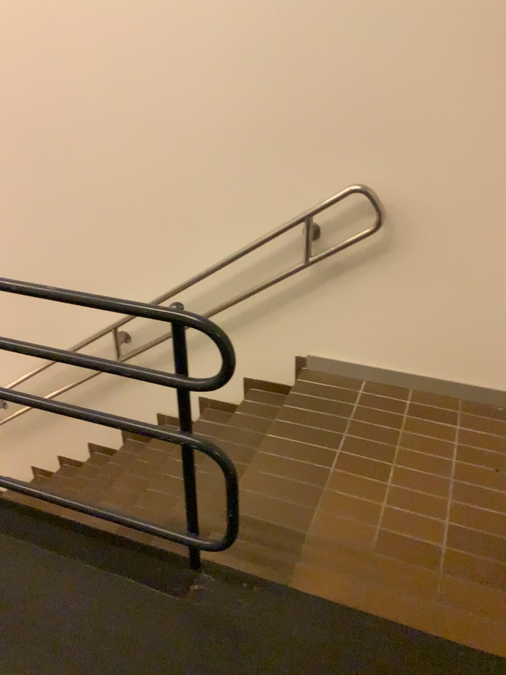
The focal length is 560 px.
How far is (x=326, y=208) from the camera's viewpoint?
89.2 inches

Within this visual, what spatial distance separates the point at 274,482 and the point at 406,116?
1398 mm

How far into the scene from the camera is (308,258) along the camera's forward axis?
2406 mm

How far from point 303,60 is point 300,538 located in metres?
1.67

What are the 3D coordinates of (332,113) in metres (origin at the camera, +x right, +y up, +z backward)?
(0.30, 0.81, -2.08)

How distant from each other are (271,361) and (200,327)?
1554 millimetres

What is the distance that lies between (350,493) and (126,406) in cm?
170

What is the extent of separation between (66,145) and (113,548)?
1800mm

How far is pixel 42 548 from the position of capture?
1764 millimetres

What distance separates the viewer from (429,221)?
214cm

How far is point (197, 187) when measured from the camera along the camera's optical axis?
2434mm

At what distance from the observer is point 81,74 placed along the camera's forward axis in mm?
2383

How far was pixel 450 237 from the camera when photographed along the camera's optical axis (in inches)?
84.1

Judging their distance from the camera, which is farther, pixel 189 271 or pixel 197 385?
pixel 189 271

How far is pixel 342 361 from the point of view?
2605mm

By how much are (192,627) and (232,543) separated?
30 cm

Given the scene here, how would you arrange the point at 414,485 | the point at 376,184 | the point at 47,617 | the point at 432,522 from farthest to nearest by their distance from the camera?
the point at 376,184, the point at 414,485, the point at 432,522, the point at 47,617

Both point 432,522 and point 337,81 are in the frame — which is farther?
point 337,81

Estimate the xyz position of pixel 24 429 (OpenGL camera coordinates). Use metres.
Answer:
(-1.58, -0.69, -3.86)

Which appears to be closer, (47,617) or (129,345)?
(47,617)

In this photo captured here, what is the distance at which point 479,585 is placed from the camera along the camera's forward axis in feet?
5.37

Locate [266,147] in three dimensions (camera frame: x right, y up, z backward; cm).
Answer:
(6, 73, -224)

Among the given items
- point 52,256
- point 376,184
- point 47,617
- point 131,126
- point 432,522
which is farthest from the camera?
point 52,256
